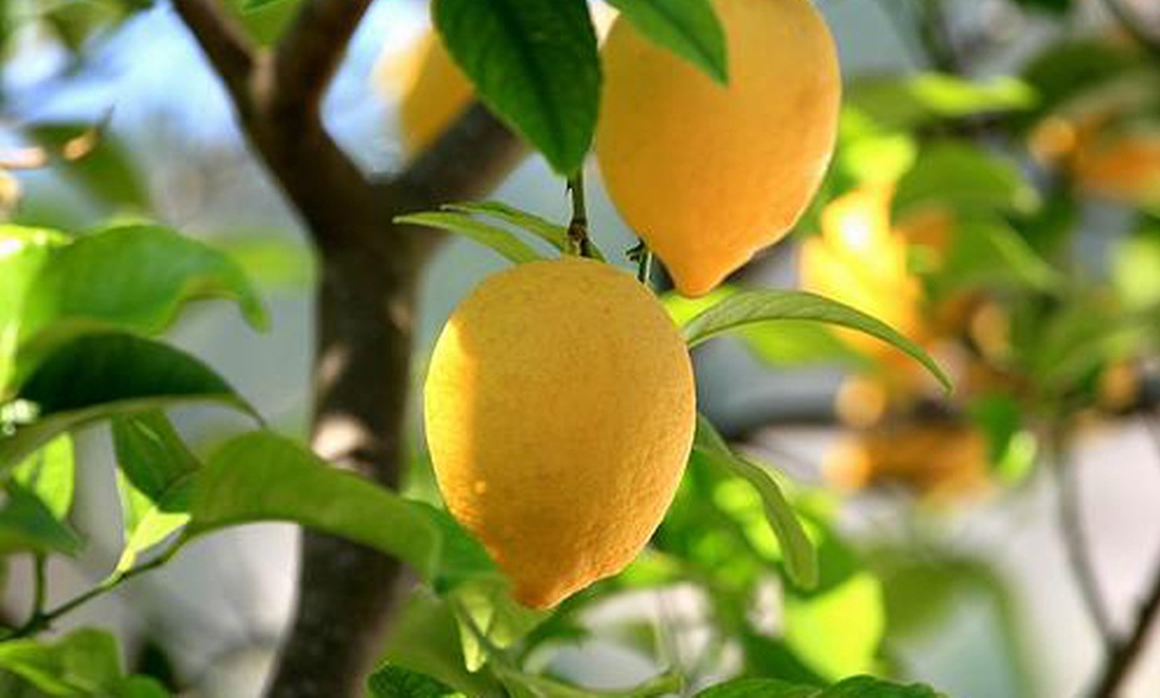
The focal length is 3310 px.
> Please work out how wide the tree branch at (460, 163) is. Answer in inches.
1
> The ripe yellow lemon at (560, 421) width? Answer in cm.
6
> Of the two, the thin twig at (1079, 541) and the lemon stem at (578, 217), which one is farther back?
thin twig
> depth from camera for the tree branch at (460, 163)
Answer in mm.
1166
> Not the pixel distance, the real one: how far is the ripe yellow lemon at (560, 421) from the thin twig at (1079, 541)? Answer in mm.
764
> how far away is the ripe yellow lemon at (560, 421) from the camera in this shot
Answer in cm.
78
